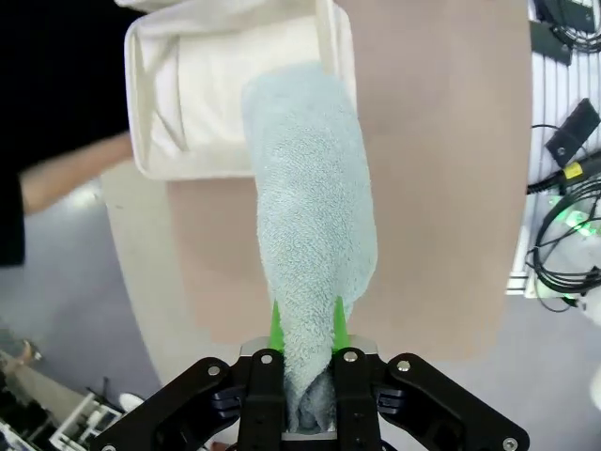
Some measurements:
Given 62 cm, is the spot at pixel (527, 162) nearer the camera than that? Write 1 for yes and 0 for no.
1

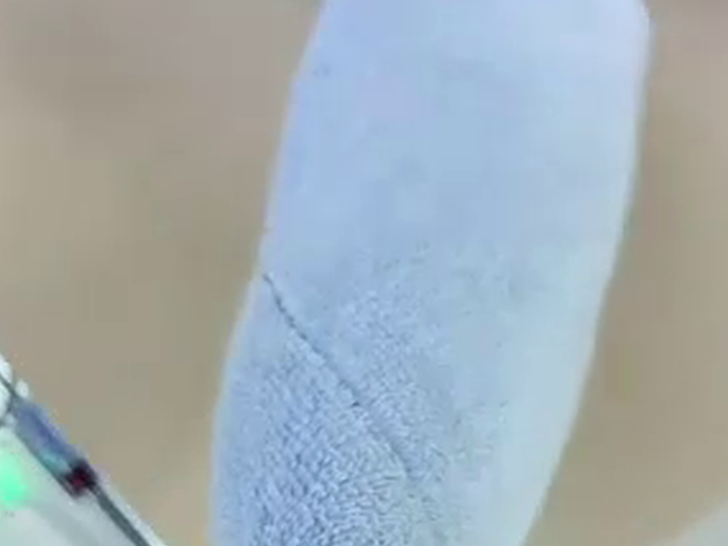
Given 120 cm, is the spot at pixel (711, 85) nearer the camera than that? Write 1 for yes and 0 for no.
1

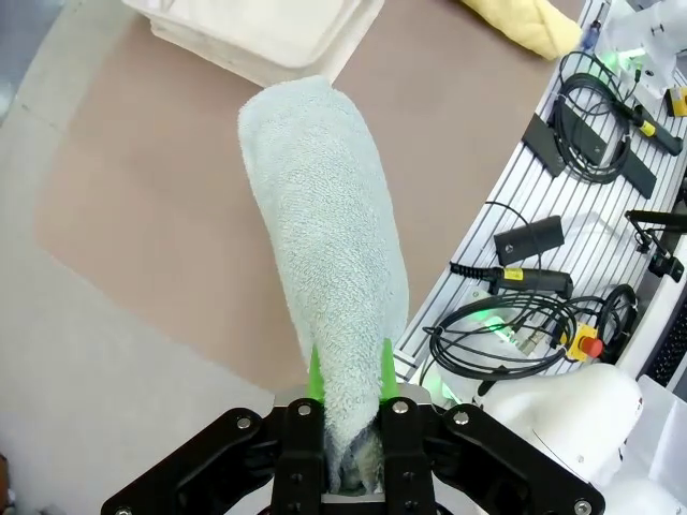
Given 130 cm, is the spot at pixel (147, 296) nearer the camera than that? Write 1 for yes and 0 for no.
1

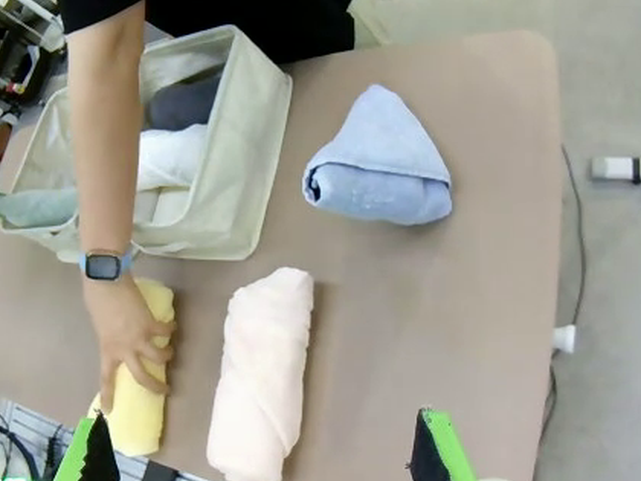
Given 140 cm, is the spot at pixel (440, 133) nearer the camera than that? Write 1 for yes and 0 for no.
1

